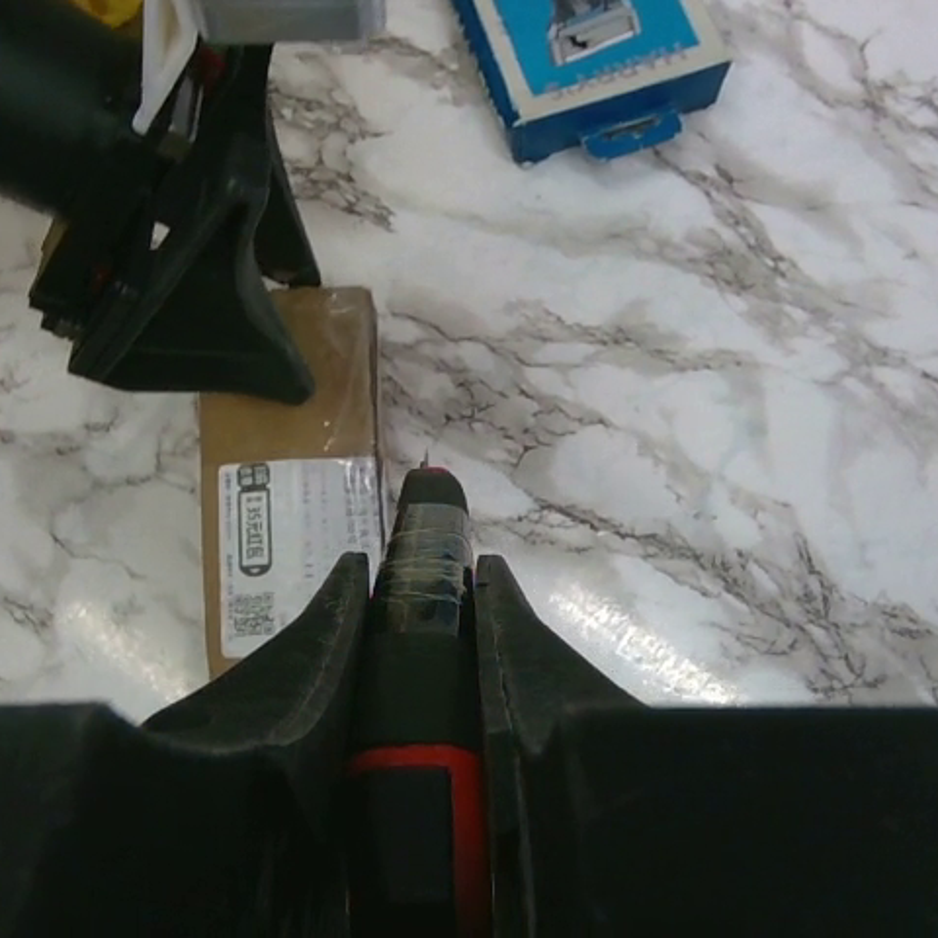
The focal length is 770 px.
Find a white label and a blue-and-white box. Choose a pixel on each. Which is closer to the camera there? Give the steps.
White label: pixel (292, 512), depth ≈ 30.6 cm
Blue-and-white box: pixel (600, 77), depth ≈ 38.7 cm
Depths: 30.6 < 38.7
Closer to the camera: white label
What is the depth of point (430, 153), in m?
0.415
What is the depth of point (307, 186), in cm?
41.3
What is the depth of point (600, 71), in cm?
38.9
